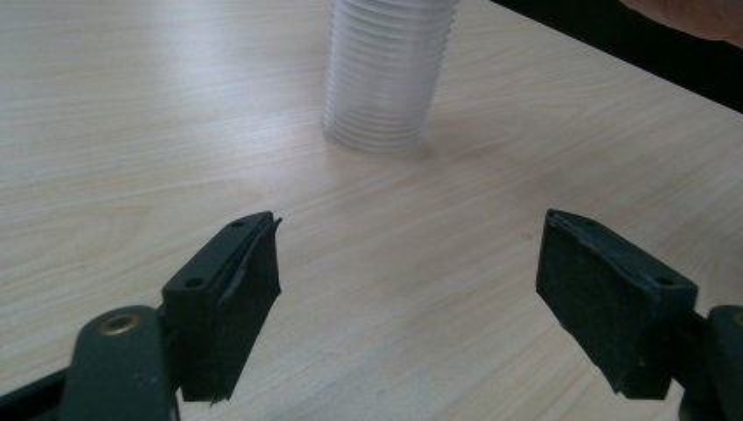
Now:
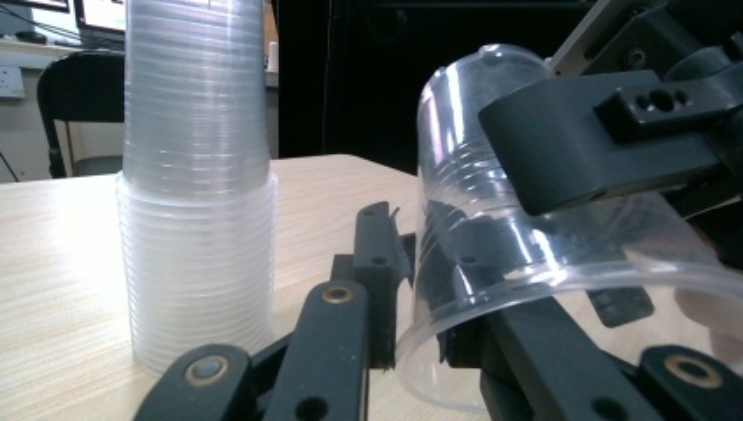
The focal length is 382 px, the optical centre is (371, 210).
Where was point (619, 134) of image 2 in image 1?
moved
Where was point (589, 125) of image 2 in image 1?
moved
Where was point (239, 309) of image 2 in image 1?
[409, 109]
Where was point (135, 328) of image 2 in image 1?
[327, 114]
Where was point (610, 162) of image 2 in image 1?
moved
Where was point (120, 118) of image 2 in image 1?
out of view
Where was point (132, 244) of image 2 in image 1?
[340, 40]
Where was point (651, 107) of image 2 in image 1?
moved
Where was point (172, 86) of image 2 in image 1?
out of view
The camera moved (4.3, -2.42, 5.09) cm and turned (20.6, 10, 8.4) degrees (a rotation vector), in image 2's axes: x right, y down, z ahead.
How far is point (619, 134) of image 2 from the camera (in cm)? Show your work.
Match in image 1: it moved, so can't triangulate
Estimated depth ≈ 5.8 cm
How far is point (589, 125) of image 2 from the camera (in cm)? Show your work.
Match in image 1: it moved, so can't triangulate
Estimated depth ≈ 5.8 cm
